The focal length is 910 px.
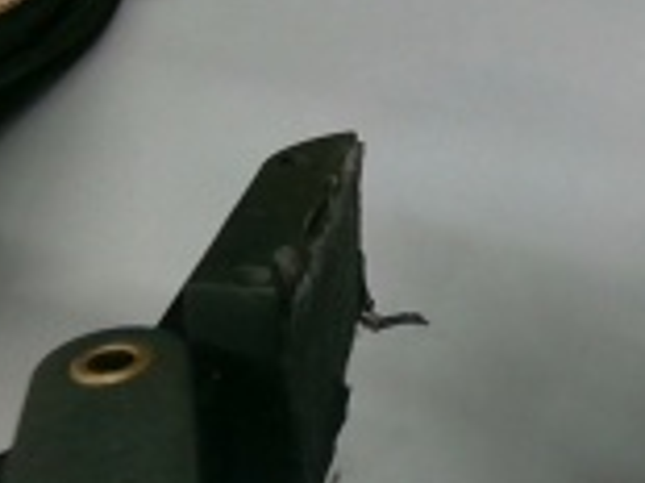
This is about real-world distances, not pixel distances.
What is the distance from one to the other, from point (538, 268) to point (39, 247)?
87 millimetres

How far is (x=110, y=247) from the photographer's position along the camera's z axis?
163 millimetres

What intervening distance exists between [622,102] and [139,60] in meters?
0.097

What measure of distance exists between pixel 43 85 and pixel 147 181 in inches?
1.59

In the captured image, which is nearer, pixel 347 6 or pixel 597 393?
pixel 597 393

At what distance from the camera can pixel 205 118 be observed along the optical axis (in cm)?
17.3

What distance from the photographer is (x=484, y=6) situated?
0.167m

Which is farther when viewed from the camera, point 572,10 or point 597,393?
point 572,10

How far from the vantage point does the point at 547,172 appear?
0.142 meters

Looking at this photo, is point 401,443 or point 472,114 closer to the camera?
point 401,443

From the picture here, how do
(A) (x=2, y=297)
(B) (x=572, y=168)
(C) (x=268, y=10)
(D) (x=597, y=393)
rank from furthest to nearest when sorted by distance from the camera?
(C) (x=268, y=10) > (A) (x=2, y=297) > (B) (x=572, y=168) > (D) (x=597, y=393)

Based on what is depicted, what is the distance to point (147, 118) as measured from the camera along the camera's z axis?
17.8 cm

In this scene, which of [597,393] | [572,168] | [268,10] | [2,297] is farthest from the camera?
[268,10]

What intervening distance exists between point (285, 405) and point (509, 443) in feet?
0.185

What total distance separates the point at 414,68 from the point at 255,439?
0.102 meters

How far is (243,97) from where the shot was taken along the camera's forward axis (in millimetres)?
173

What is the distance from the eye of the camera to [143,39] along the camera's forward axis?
0.629 ft

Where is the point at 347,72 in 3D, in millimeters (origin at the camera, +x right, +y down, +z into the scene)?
(5, -31, 168)

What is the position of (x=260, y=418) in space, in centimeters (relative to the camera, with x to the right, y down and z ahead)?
(-0.4, 1.4, 7.5)

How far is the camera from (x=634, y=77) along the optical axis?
14.7 centimetres

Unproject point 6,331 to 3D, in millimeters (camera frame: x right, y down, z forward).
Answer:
(-50, 14, 159)

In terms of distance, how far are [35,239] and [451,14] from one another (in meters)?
0.085

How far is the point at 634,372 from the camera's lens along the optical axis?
4.73 inches
